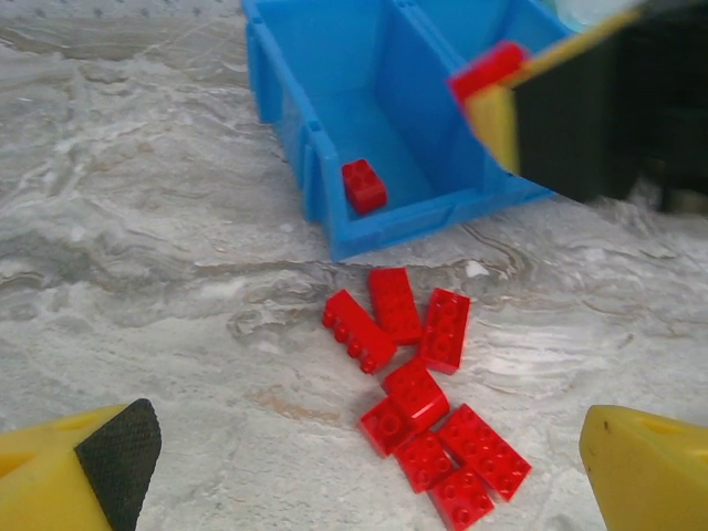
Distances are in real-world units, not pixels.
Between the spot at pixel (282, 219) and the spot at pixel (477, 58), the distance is thirteen inches.
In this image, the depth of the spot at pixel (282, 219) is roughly sixteen inches.
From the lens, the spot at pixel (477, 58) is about twenty-two inches away.
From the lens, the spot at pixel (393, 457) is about twelve inches away.
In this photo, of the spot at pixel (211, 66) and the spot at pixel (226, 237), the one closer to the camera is the spot at pixel (226, 237).
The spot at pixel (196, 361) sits thirteen inches from the camera.
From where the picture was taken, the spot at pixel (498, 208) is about sixteen inches away.
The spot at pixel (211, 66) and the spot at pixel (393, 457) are eighteen inches apart.
